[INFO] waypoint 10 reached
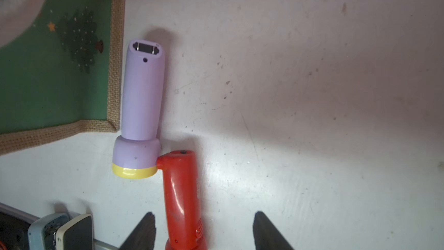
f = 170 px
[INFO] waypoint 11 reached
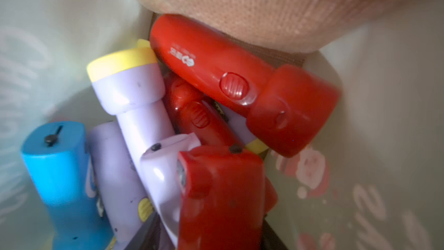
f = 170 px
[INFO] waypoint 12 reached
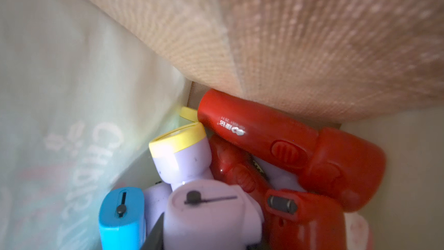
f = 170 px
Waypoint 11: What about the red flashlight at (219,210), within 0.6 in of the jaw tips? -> No.
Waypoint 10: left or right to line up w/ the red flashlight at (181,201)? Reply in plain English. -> Relative to the gripper, the red flashlight at (181,201) is on the left.
